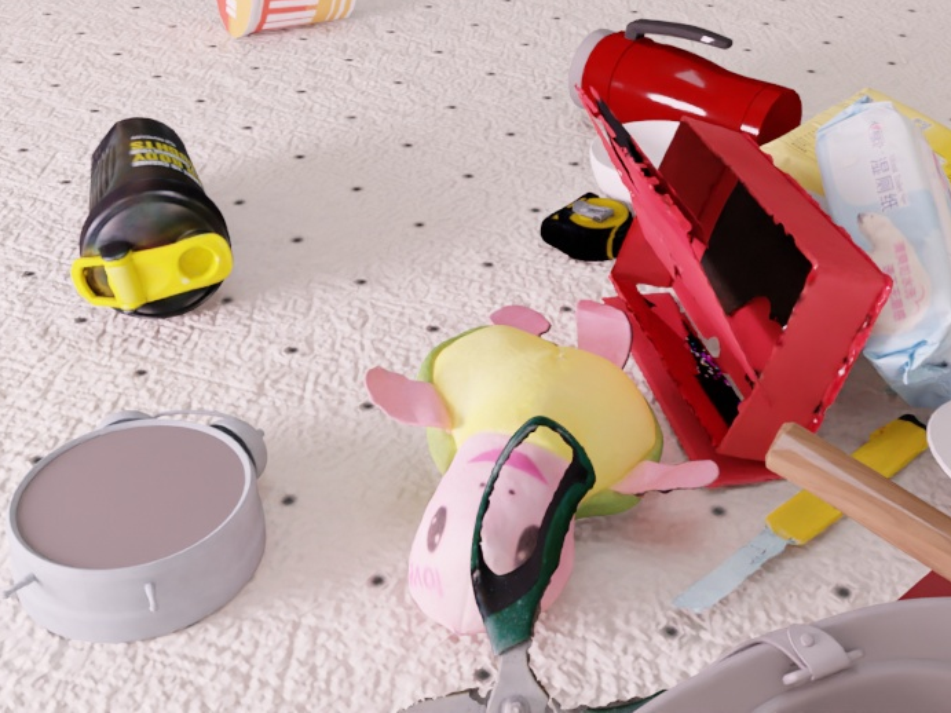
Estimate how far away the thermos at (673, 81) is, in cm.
110.0
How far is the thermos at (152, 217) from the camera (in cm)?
89.4
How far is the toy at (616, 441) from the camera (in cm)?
67.6
